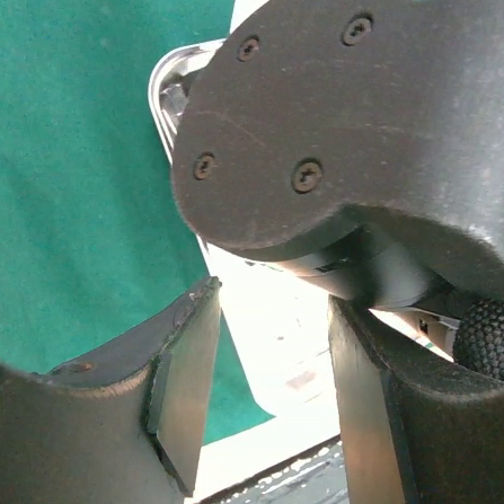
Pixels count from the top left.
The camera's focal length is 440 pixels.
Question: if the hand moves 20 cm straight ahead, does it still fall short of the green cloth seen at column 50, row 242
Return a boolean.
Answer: False

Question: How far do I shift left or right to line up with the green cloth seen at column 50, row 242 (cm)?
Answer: Should be 13.7 cm left.

